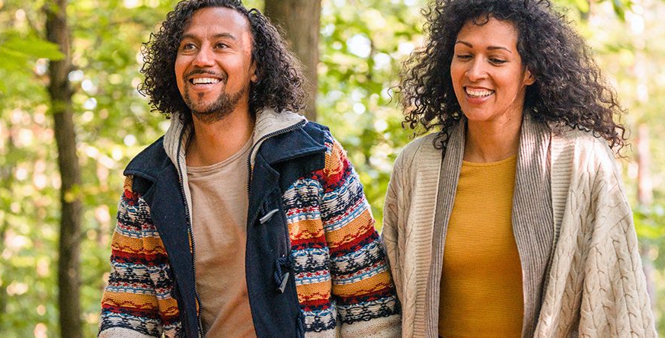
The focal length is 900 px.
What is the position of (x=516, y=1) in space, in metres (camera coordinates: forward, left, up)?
(2.93, -0.59, 0.54)

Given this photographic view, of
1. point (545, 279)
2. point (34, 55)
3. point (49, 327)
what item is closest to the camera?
point (545, 279)

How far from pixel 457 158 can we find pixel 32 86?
7823 millimetres

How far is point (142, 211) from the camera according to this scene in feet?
9.73

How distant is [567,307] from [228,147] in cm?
120

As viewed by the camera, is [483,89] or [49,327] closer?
[483,89]

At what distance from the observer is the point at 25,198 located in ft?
41.9

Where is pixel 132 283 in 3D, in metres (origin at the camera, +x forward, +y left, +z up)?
(3.00, 0.67, -0.38)

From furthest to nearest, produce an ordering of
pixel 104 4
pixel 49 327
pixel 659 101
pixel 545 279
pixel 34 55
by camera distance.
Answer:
pixel 659 101
pixel 49 327
pixel 104 4
pixel 34 55
pixel 545 279

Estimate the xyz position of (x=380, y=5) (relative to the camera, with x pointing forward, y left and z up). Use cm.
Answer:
(829, -44, 149)

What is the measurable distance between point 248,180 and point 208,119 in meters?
0.24

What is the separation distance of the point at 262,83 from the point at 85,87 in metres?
5.00

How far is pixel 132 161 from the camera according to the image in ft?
9.91

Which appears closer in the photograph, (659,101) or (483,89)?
(483,89)

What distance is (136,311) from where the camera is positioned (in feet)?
9.88

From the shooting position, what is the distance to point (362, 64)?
610cm

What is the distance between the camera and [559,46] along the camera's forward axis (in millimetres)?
2950

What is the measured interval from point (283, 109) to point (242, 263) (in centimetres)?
55

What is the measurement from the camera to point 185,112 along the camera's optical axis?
123 inches

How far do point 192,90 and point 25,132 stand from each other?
15.7 metres

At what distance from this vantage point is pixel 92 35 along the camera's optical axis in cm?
851

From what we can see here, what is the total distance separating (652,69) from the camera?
18.0 m

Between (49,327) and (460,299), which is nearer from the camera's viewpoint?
(460,299)
